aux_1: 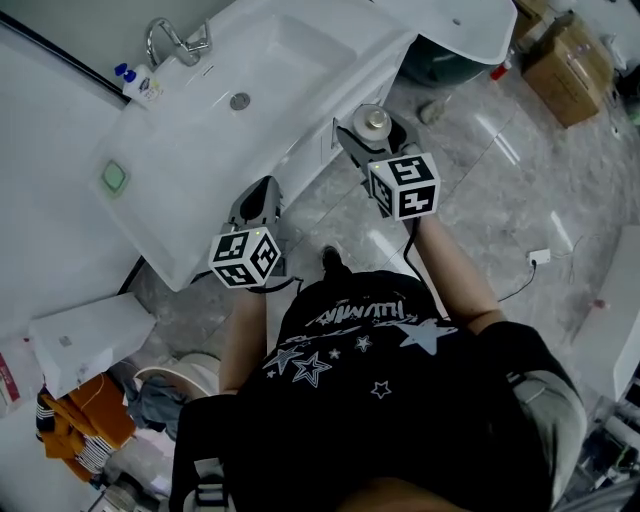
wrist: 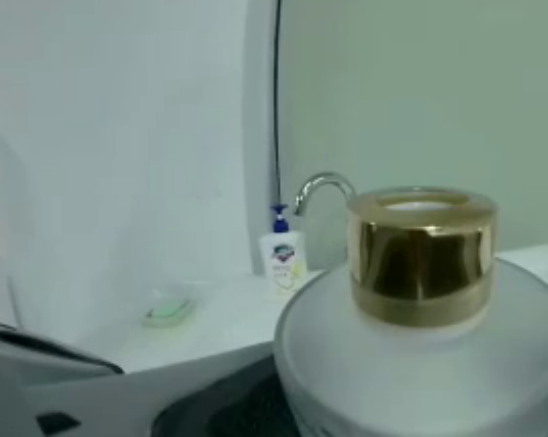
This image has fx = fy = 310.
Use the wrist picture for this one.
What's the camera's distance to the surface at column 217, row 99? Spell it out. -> seventy-six centimetres
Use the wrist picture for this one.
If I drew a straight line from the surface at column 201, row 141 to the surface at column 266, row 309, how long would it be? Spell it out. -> forty-one centimetres
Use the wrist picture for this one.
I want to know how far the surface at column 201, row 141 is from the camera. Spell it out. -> seventy-eight centimetres
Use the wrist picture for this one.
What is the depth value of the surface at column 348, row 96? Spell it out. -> eighty centimetres
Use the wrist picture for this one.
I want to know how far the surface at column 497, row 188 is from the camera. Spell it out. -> sixty-nine centimetres
